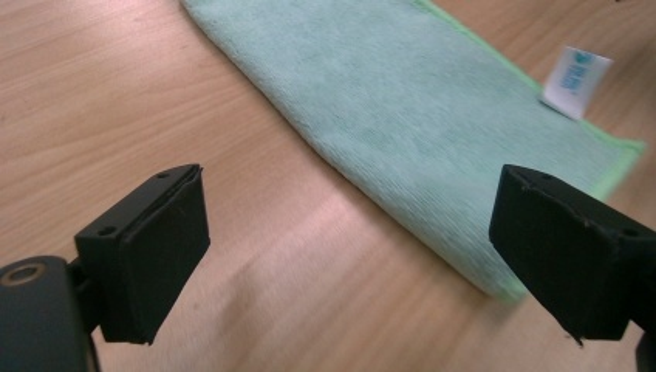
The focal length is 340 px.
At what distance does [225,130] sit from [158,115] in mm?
35

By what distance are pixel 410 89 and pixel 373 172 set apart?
0.06 metres

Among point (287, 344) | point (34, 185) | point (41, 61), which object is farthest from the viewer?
point (41, 61)

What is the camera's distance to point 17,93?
0.17m

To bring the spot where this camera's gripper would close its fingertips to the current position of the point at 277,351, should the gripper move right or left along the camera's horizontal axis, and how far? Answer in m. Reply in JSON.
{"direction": "left", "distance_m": 0.028}

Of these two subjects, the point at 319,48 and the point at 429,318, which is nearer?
the point at 429,318

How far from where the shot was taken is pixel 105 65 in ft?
0.59

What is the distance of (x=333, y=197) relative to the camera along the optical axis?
0.15 m

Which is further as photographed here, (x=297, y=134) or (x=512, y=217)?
(x=297, y=134)

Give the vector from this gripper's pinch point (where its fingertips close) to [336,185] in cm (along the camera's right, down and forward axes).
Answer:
(-0.6, -0.2, 4.3)

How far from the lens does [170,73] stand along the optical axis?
180mm

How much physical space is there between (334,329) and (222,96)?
0.13m

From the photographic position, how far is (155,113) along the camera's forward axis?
0.17 m

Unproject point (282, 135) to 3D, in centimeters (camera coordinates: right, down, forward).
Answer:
(-2.3, -2.5, 16.5)

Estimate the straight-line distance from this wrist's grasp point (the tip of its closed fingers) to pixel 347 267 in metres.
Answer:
0.04

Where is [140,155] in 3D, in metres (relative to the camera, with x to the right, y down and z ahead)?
(-0.087, -0.014, 0.155)

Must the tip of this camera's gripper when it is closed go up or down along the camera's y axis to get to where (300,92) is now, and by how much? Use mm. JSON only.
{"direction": "up", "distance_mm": 50}

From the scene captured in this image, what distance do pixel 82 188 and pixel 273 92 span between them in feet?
0.32

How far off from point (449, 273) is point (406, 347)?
1.37 inches

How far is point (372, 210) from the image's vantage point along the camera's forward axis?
149 mm

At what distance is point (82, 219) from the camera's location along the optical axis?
0.14 metres

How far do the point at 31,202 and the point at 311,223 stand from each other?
118mm

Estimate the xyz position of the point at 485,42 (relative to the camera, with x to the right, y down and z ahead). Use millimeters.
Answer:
(99, -90, 210)

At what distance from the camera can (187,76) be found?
18.0cm

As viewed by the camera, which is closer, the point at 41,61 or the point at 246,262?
the point at 246,262

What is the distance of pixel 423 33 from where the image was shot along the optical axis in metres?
0.20

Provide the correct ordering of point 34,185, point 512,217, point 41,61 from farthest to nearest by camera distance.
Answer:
point 41,61 > point 34,185 > point 512,217
